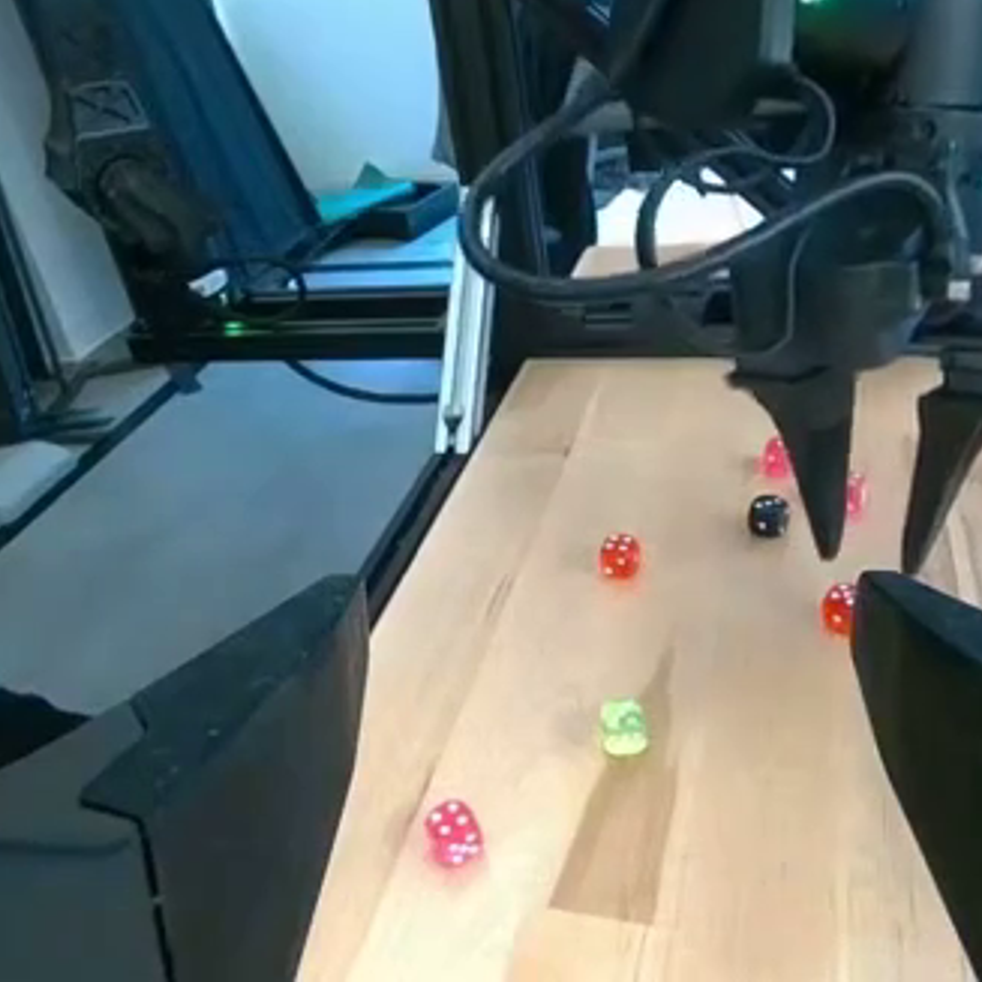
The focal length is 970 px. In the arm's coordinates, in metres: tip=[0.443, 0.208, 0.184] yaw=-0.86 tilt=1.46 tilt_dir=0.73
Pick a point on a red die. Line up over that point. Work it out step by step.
Red die: at (457, 842)
Going straight down, the gripper lands: below the image
Gap right in the image ≈ -0.063 m
Gap up in the image ≈ 0.117 m
Image right, in the arm's axes = (cos(yaw), sin(yaw)) = (cos(-0.86), sin(-0.86)) = (0.652, -0.758)
Image up, in the arm's axes = (-sin(yaw), cos(yaw)) = (0.758, 0.652)
Move = gap right · image right + gap up · image up = -0.063 · (0.652, -0.758) + 0.117 · (0.758, 0.652) = (0.048, 0.124) m
New position = tip + move = (0.443, 0.208) + (0.048, 0.124) = (0.491, 0.332) m
Distance to move = √(0.048² + 0.124²) = 0.133 m
Lined up before moving (within 0.02 m)? 0.133 ≥ 0.02, so no
